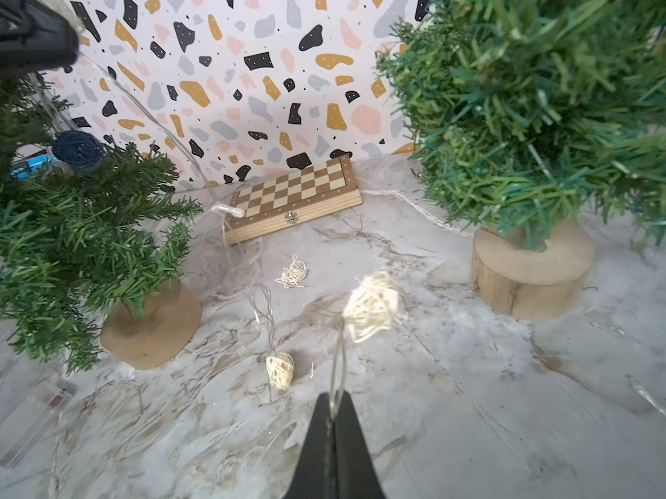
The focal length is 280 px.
the folded chessboard at (294,196) z distance from camera:
0.479 m
the dark blue ball at (78,149) z distance from camera:
0.239 m
the spot at pixel (295,19) z distance from camera:
0.466 m
the spot at pixel (598,285) z distance from camera:
0.268 m
